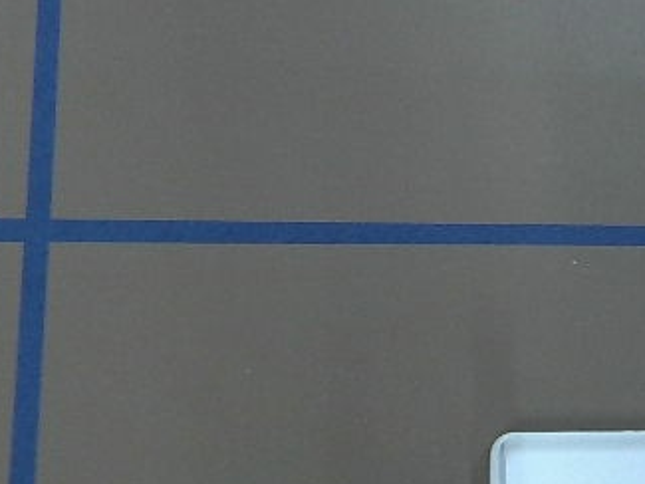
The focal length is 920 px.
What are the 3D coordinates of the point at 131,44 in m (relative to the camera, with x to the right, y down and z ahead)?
(-0.086, -0.090, 0.425)

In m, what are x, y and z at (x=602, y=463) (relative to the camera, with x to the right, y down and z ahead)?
(0.128, 0.102, 0.418)

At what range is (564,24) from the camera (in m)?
0.46

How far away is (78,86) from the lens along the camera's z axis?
0.42 metres

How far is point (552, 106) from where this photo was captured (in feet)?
1.48

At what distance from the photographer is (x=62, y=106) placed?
1.362 ft

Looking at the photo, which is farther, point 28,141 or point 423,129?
point 423,129

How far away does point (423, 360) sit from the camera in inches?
16.43

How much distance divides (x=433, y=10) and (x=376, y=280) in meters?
0.14

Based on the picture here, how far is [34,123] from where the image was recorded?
41.2 cm

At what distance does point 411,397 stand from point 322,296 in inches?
2.38

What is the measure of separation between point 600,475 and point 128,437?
211 millimetres

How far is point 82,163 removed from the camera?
0.41m

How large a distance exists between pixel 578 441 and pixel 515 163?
0.439 feet

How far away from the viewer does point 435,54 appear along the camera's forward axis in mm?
446

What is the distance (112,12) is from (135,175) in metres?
0.08

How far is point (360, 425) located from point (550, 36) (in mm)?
215

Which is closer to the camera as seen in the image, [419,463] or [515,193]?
[419,463]

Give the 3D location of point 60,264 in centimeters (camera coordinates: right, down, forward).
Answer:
(-11.1, 1.0, 40.2)

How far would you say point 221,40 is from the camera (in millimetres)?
432
